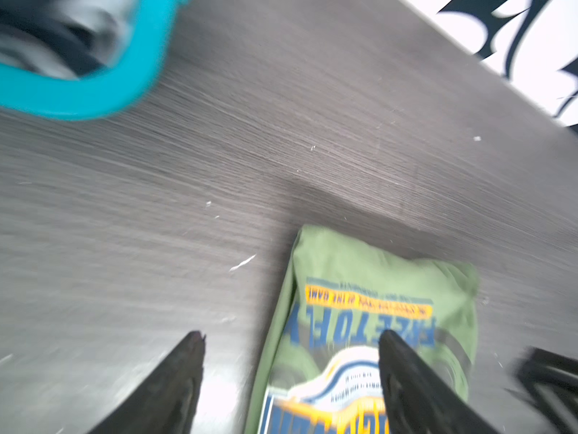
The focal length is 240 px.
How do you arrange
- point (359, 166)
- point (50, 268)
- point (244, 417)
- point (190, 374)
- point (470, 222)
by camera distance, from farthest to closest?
point (470, 222)
point (359, 166)
point (244, 417)
point (50, 268)
point (190, 374)

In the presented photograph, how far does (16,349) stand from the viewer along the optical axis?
15.9 centimetres

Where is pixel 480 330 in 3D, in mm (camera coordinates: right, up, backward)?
(257, -142, -334)

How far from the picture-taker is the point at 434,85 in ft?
1.05

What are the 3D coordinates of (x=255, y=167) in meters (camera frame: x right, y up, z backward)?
(-0.031, 0.043, -0.222)

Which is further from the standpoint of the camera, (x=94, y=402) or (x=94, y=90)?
(x=94, y=402)

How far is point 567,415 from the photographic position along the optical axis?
0.486ft

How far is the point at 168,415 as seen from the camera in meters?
0.07

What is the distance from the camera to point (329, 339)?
0.636 ft

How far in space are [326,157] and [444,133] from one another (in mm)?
189

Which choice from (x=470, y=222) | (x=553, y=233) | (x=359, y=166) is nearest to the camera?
(x=359, y=166)

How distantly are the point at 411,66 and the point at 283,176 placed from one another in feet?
0.74

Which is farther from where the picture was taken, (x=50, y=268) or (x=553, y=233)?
(x=553, y=233)

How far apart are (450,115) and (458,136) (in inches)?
1.18

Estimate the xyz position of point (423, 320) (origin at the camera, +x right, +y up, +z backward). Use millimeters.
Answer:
(124, -89, -229)

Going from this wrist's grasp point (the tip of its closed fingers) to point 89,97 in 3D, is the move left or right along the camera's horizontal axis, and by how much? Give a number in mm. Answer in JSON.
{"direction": "left", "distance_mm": 75}

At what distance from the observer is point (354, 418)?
0.657 ft

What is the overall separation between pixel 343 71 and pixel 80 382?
34.3 cm

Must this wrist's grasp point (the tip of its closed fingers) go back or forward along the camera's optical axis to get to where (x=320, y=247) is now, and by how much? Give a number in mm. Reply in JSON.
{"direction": "forward", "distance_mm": 98}

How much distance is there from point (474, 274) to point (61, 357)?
14.25 inches

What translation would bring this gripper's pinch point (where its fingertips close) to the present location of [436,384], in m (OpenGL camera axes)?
(0.042, 0.005, 0.027)

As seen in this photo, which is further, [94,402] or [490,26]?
[490,26]

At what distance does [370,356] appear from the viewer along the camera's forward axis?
0.21 meters

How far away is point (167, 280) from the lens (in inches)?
7.61

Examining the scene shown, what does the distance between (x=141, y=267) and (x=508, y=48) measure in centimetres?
55.6

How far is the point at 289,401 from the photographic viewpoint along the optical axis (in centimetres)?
18.3

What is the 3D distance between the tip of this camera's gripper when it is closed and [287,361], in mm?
105
